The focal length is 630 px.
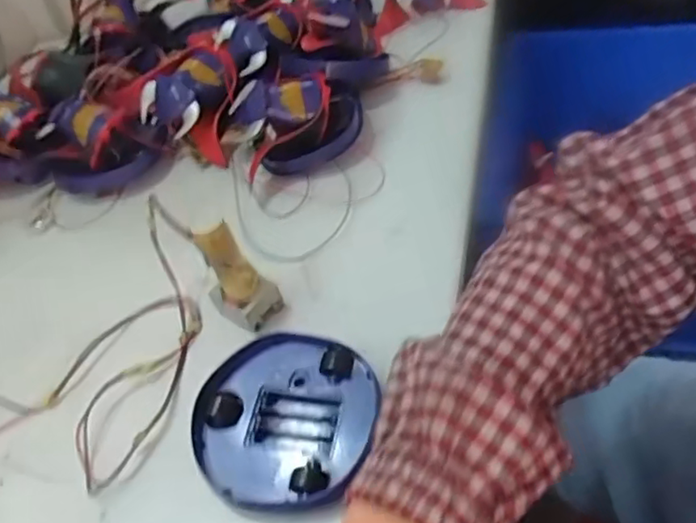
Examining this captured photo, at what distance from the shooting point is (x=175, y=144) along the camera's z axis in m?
0.591

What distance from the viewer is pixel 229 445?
1.255 ft

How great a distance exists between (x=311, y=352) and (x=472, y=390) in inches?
6.15

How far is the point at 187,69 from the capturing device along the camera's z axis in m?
0.587

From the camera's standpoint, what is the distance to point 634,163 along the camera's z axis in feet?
0.942

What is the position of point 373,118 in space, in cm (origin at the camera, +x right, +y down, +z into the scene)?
(2.5, -13.4, 58.5)

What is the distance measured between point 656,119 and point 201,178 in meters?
0.403

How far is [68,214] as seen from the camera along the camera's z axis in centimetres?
58.7

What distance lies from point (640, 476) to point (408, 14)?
0.530 metres

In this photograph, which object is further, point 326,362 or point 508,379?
point 326,362

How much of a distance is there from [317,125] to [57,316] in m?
0.257

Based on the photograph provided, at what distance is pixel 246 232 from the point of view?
524mm

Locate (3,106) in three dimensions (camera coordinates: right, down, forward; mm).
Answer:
(-313, -142, 608)

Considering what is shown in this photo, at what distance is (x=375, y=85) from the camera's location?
60.8 centimetres

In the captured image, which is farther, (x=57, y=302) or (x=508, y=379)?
(x=57, y=302)

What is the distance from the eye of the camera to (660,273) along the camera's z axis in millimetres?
300

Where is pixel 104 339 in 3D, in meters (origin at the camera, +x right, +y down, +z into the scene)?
(-0.174, 0.056, 0.474)

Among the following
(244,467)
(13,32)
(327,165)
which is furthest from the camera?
(13,32)

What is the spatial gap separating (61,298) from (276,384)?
0.745 feet

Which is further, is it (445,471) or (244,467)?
(244,467)

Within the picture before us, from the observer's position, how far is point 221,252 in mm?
413

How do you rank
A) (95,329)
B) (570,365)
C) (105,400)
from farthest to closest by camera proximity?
(95,329) → (105,400) → (570,365)

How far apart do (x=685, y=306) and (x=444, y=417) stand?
0.144m
